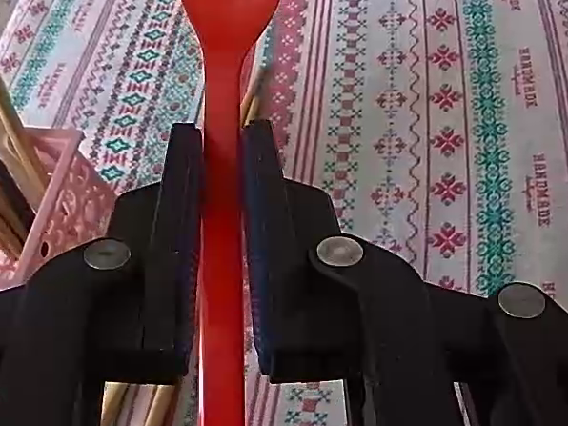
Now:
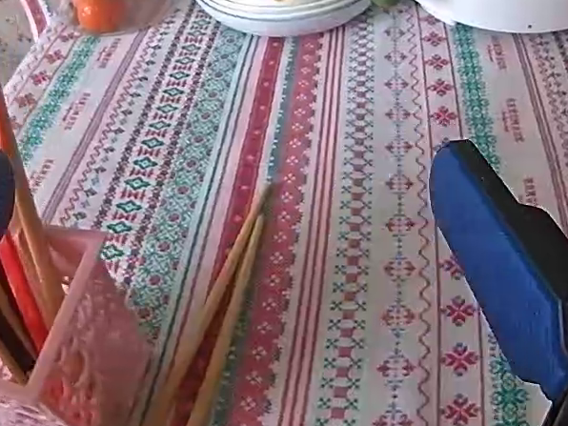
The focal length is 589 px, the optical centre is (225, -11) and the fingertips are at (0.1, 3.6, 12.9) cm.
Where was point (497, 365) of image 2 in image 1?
[484, 247]
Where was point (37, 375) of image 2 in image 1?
[21, 267]
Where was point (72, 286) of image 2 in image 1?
[50, 185]
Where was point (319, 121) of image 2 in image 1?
out of view
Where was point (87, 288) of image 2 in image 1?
[67, 185]
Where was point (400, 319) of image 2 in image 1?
[389, 198]
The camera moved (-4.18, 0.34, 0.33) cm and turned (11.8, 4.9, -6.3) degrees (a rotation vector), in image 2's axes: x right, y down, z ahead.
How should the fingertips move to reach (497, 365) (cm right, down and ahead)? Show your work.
Match in image 1: (484, 247)
Lens distortion: too large to triangulate
Depth by eye ~ 21.3 cm
Right of the camera ~ 12.7 cm
Down from the camera ~ 17.6 cm
Offset = (right, down, depth) - fingertips = (12.7, 17.6, 21.3) - (0.1, 3.6, 12.9) = (12.6, 14.0, 8.4) cm
If I closed now, would that point be between the fingertips? no
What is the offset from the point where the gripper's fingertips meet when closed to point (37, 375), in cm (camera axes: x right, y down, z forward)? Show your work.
Match in image 1: (21, 267)
Lens distortion: large, but it mostly cancels out here
Corrected for the turn = (21, 267) rotated by (-11.8, -4.9, 6.3) degrees = (-111, 416)
Parallax in x = -111 - 37 = -148 px
Pixels from centre = -111 - 225 = -336 px
Depth = (focal length * move right - pixels from centre * move ahead) / parallax = (589 * (-4.18) - (-336) * 0.33) / (-148) = (-2462.02 - (-110.88)) / (-148) = -2351.14 / (-148) = 15.9 cm
Right of the camera ~ -6.3 cm
Down from the camera ~ 12.9 cm
Offset = (right, down, depth) - fingertips = (-6.3, 12.9, 15.9) - (0.1, 3.6, 12.9) = (-6.4, 9.3, 3.0) cm
If I closed now, would that point be between the fingertips? no
